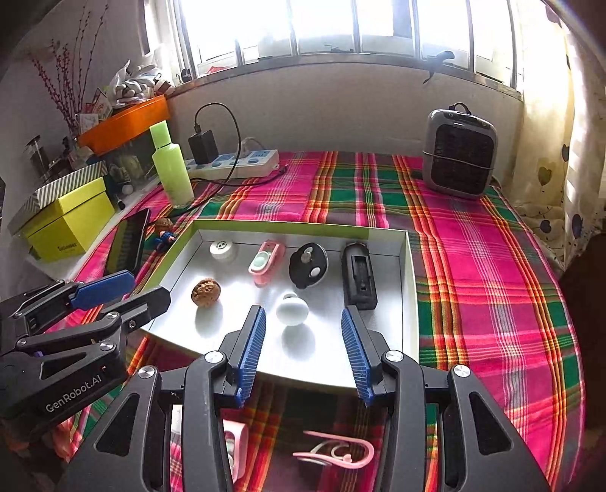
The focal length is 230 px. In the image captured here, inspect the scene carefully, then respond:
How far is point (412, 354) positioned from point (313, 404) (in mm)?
78

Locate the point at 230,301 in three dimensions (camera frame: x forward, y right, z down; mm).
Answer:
(214, -68, 46)

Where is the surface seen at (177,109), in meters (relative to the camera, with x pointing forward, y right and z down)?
(0.498, -0.349, -0.410)

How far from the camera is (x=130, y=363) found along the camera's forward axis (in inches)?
6.59

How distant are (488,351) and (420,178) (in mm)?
304

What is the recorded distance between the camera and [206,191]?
394 mm

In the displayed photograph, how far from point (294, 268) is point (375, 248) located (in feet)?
0.275

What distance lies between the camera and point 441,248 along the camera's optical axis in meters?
0.231

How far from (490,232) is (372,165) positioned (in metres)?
0.243

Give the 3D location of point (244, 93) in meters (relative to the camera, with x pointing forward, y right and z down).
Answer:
(0.460, -0.139, -0.393)

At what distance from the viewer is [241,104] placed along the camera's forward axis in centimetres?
48.1

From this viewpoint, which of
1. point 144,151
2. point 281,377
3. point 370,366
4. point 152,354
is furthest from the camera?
point 144,151

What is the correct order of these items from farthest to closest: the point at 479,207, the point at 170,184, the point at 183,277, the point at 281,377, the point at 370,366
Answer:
the point at 170,184
the point at 479,207
the point at 183,277
the point at 281,377
the point at 370,366

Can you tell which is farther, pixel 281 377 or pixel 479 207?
pixel 479 207

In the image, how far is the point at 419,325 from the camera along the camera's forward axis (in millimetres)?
175

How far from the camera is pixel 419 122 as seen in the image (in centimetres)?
42.5

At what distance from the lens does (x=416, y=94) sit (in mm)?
381

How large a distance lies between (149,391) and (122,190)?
2.072 ft

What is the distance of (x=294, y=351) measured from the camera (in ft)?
0.571

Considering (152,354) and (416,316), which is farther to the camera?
(152,354)

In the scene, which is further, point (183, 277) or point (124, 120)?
point (124, 120)

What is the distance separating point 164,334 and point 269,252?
13.7cm

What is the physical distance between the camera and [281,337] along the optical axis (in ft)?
0.602
